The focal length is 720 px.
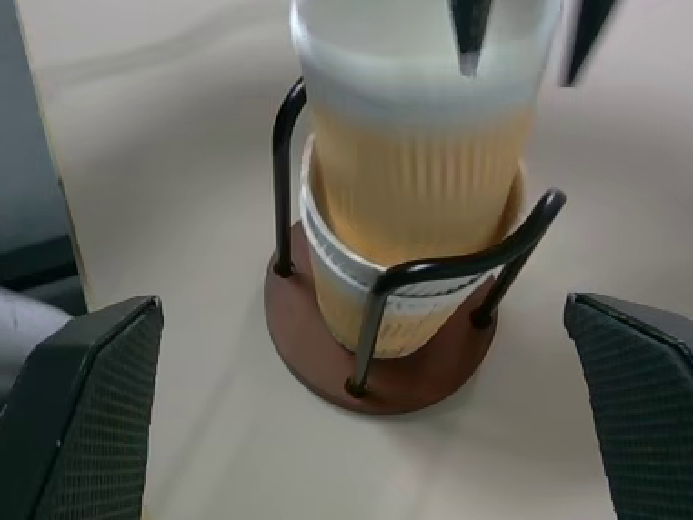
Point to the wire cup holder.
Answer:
(388,377)

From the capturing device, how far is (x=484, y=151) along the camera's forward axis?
0.619 ft

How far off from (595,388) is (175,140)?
29.8 cm

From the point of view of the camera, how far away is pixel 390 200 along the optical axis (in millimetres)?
201

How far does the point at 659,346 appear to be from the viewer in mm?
84

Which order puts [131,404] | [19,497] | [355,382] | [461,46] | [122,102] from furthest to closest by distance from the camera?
[122,102], [355,382], [461,46], [131,404], [19,497]

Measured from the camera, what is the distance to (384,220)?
209mm

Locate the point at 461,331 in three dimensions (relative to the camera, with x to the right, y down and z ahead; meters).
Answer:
(0.049, 0.031, 0.315)

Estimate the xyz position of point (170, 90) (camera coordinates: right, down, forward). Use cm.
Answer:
(-9.4, -9.1, 37.7)

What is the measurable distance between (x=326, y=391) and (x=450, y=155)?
145 millimetres

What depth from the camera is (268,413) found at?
0.30m

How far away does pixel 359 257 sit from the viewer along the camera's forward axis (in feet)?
0.71

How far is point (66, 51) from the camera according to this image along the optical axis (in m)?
0.39

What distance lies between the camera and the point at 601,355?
100mm

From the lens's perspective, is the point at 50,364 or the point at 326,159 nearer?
the point at 50,364

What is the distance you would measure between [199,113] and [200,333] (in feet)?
0.40

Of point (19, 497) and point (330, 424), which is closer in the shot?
point (19, 497)
